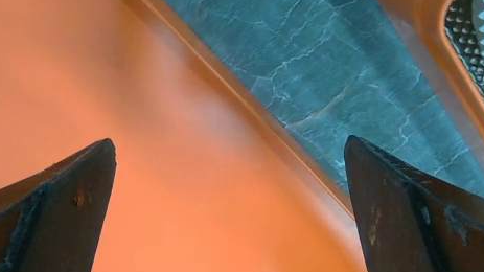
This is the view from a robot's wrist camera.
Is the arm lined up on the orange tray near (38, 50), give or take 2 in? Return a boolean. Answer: False
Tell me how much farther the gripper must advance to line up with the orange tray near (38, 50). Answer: Estimated 2.1 in.
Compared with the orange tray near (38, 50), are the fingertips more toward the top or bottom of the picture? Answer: The fingertips are closer to the bottom edge than the orange tray near (38, 50).
